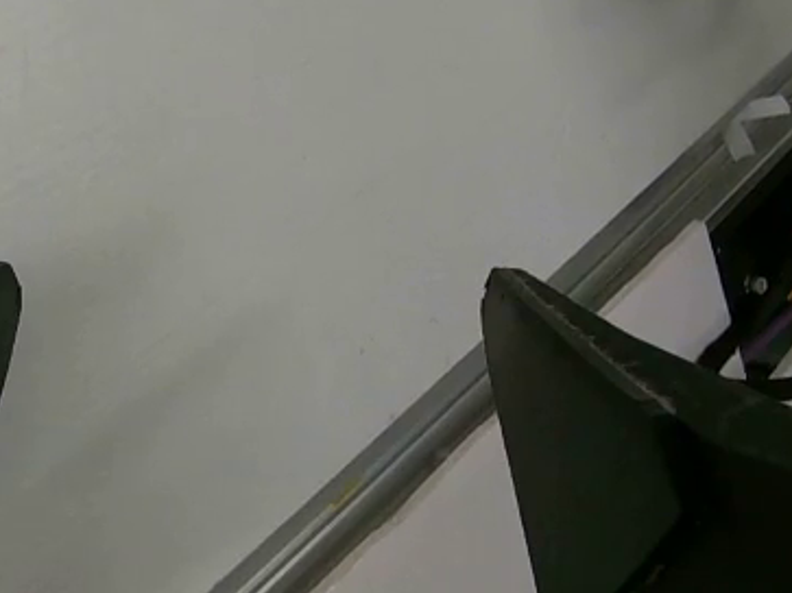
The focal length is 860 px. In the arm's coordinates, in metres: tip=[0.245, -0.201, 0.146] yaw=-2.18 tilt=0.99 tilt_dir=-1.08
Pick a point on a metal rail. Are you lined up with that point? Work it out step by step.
Metal rail: at (701, 186)
Spot straight below the gripper: (14, 231)
Error right in the picture ≈ 0.367 m
Error up in the picture ≈ 0.006 m
Picture right, in the arm's axes = (cos(yaw), sin(yaw)) = (cos(-2.18), sin(-2.18)) = (-0.572, -0.820)
Picture up, in the arm's axes = (-sin(yaw), cos(yaw)) = (0.820, -0.572)
Move = error right × picture right + error up × picture up = 0.367 × (-0.572, -0.820) + 0.006 × (0.820, -0.572) = (-0.205, -0.304) m
Goal = tip + move = (0.245, -0.201) + (-0.205, -0.304) = (0.040, -0.505) m
Distance to move = √((-0.205)² + (-0.304)²) = 0.367 m
Lined up (within 0.02 m)? 0.367 ≥ 0.02, so no
